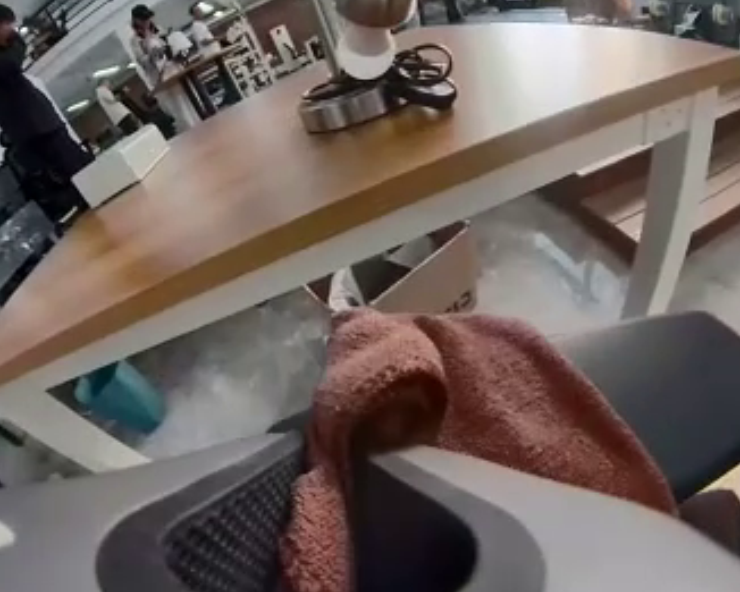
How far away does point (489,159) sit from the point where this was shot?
231 mm

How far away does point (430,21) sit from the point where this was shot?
3290 mm

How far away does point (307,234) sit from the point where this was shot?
234 mm

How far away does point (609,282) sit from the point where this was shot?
964 mm

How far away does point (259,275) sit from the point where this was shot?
249 mm

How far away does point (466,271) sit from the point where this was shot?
931 mm

